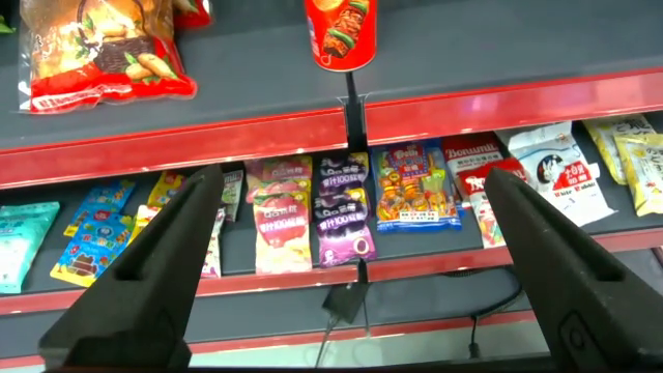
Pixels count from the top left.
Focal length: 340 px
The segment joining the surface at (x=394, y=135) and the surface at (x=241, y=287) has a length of 493 millimetres.
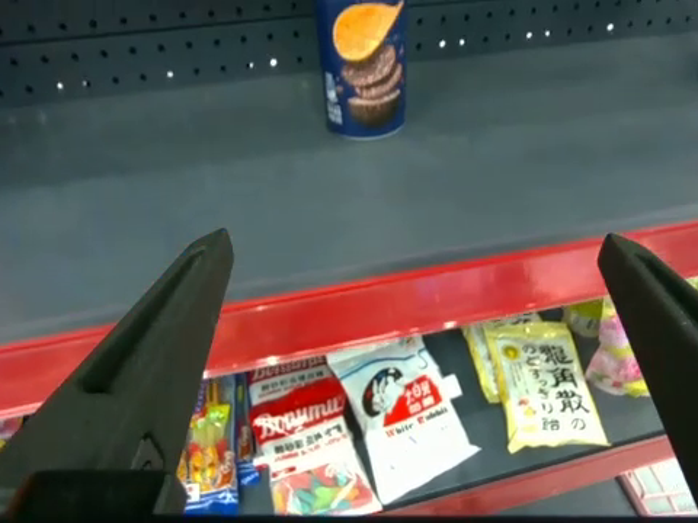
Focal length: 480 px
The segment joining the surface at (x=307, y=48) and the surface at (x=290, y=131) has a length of 127 millimetres.
